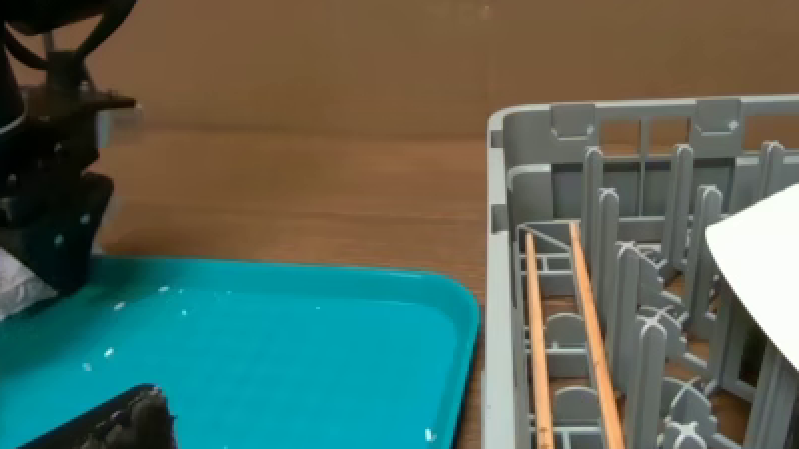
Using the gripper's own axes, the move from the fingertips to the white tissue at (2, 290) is 29.1 cm left, 14.9 cm down and 25.4 cm forward.
